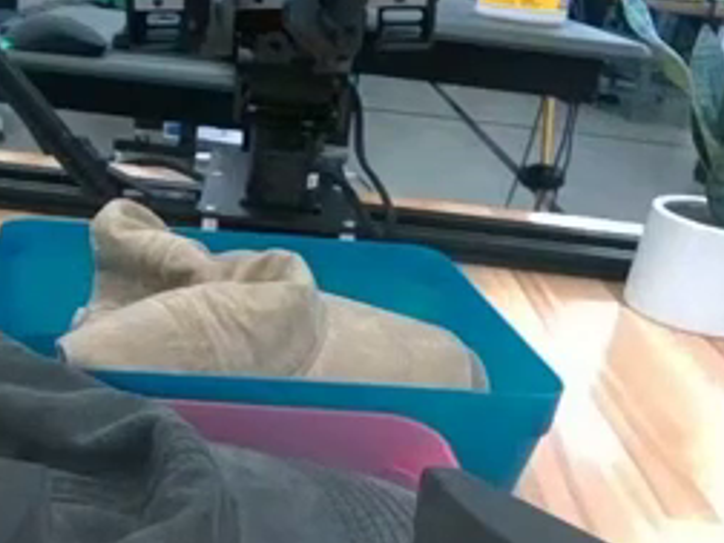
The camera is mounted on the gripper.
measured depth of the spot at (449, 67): 109 centimetres
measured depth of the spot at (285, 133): 74 centimetres
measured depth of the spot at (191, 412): 33 centimetres
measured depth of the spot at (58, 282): 51 centimetres
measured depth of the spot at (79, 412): 26 centimetres
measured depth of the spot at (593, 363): 62 centimetres
